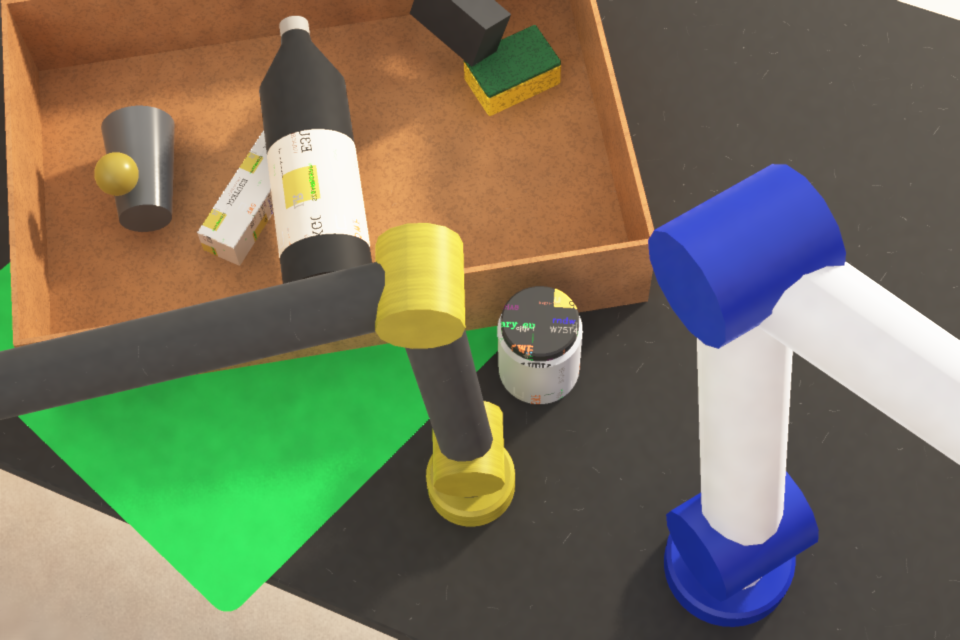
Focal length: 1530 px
1. Need to know the nearer one: the sponge at pixel (514,71) or the jar at pixel (539,345).
the jar
2. Taking depth into account, what's the distance between the ball at pixel (116,174) and the cup at pixel (151,160)?
0.2 ft
3. What's the camera's distance to the surface at (99,289)?
5.1 ft
4. In this picture, how far from the camera is the ball at pixel (116,174)?
4.9 ft
5. Is it more than 2.3 ft from the camera to the cup at pixel (151,160)? True or false?
true
